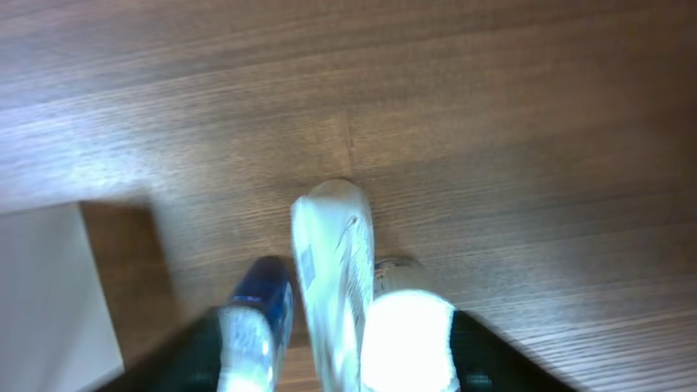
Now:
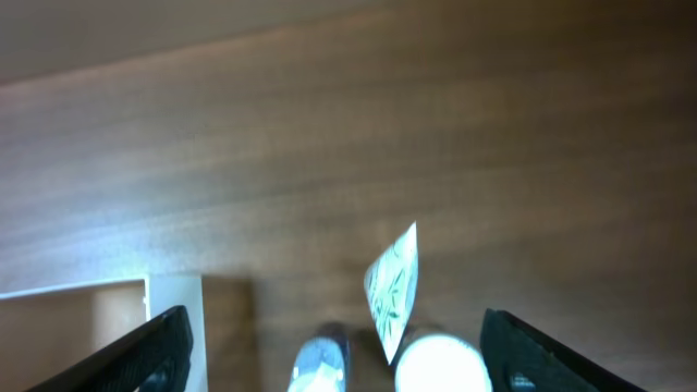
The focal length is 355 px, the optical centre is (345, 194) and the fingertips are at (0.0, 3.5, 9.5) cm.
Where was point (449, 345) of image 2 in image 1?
[422, 301]
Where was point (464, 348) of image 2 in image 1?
[436, 302]
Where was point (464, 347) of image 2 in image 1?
[436, 301]
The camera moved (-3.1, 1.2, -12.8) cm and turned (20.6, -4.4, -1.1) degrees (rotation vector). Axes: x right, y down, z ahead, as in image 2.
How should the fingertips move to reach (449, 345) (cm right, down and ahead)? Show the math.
In image 1: (422, 301)
Lens distortion: small
Without the rotation = (422, 301) rotated by (-20.6, 4.4, 1.1) degrees = (467, 472)
Disparity in y = 472 - 345 = 127 px
Pixels from centre = 472 - 194 = 278 px
Depth = (focal length × move down - pixels from centre × move ahead) / disparity = (355 × 1.2 - 278 × (-12.8)) / 127 = (426 - (-3558.4)) / 127 = 3984.4 / 127 = 31.4 cm
Right of the camera ≈ 9.3 cm
Down from the camera ≈ 13.5 cm
From the fingertips = (right, down, depth) - fingertips = (9.3, 13.5, 31.4) - (0.0, 3.5, 9.5) = (9.3, 10.0, 21.9) cm
Between the fingers? no
